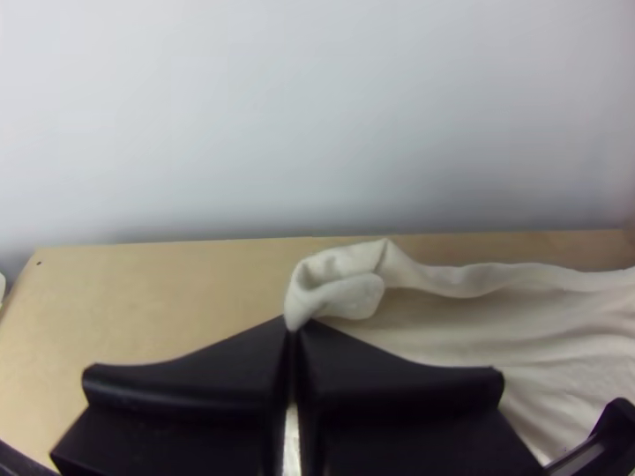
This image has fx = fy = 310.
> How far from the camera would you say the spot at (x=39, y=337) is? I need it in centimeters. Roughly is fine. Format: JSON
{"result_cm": 16}
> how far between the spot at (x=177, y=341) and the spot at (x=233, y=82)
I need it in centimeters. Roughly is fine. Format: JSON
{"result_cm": 26}
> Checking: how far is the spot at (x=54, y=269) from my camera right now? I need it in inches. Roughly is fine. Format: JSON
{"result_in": 9}
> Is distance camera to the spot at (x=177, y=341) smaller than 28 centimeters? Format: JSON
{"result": true}
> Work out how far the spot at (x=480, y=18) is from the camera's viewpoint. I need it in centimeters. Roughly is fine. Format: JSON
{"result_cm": 25}
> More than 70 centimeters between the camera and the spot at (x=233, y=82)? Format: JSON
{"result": false}
